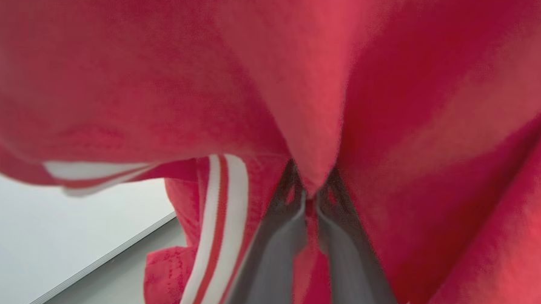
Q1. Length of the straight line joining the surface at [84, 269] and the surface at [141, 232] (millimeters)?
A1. Approx. 114 mm.

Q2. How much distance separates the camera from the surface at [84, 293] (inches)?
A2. Approx. 24.9 in.

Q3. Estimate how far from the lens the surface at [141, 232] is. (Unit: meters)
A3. Approx. 0.654 m.

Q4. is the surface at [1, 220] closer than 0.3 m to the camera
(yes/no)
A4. No.

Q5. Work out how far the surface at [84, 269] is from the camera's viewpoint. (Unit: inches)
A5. Approx. 23.4 in.

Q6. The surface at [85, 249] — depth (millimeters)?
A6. Approx. 577 mm.

